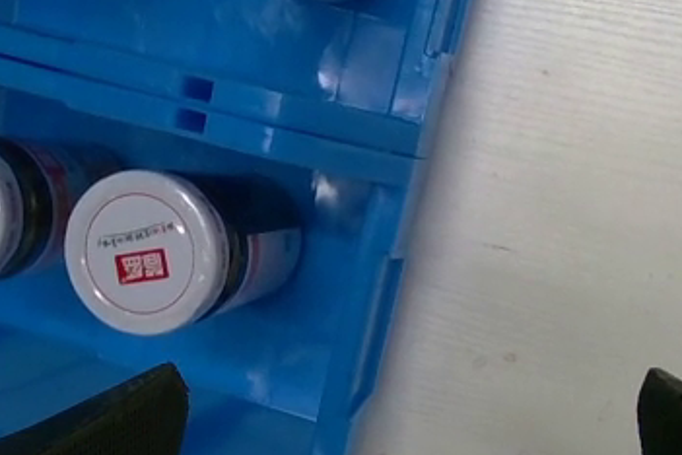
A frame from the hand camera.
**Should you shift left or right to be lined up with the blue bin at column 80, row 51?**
Left.

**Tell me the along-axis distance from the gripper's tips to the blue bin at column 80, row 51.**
5.7 in.

